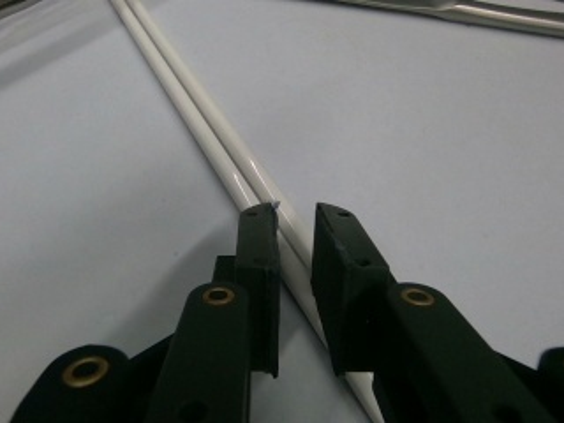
What's the distance to the surface at x=517, y=120 from the camera position? Use centimeters. Just the number. 16.6
Let me know the depth of the white chopsticks seen at x=222, y=140. Use centimeters. Just the number. 12.6
Work out how far the surface at x=196, y=191 is from the camera's viewpoint. Use centimeters. Just the number. 11.9
Depth reading at the surface at x=30, y=219? Use centimeters. Just the number. 11.1
depth of the surface at x=60, y=104
Use centimeters. Just the number. 13.1
What is the distance between the camera and the surface at x=110, y=23? Use centimeters. Just the number. 15.1
